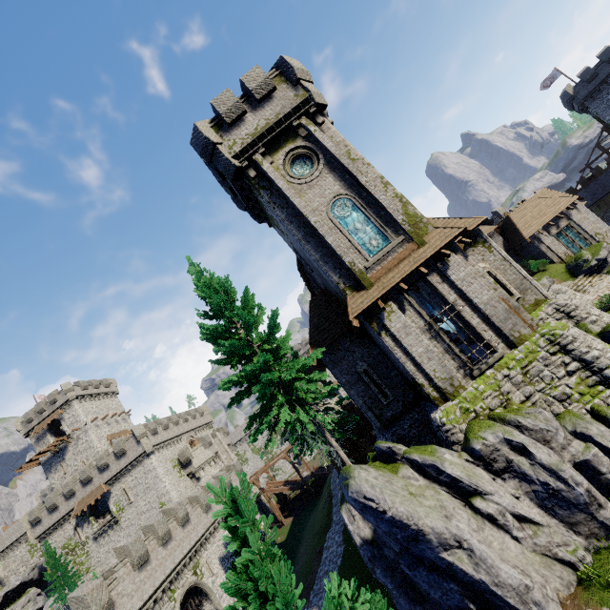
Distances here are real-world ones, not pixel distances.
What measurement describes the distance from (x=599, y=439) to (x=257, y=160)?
1960 centimetres

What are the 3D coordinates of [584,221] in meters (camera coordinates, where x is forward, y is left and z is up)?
(31.42, -28.82, 8.59)

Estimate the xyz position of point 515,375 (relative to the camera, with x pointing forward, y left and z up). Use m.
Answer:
(13.27, -9.14, -3.05)

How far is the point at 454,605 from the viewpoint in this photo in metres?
10.3

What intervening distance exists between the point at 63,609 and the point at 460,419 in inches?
2047

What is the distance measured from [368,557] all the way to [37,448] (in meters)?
59.5

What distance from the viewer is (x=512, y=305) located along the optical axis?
46.8ft

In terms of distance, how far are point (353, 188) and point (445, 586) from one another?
17175 millimetres

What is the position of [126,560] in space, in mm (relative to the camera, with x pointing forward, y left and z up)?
(21859, 12808, -18341)

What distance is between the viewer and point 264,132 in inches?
680

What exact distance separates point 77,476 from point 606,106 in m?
97.6

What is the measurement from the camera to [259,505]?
49.6 meters

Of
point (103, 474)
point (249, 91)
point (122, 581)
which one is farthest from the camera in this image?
point (103, 474)

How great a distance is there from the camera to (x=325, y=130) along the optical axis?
17.6 m

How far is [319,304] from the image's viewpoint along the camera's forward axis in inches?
778

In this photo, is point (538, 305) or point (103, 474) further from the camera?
point (103, 474)

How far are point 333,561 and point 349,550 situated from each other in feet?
5.87

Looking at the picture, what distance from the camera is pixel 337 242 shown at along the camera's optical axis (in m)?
15.6

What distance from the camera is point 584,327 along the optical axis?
14398 mm

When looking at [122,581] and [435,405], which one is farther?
[122,581]

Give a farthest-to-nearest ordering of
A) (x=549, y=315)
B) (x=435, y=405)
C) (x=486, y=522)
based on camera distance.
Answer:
(x=549, y=315) > (x=435, y=405) > (x=486, y=522)

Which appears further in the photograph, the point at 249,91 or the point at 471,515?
the point at 249,91

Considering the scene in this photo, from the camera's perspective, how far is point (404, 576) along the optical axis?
16.2 meters
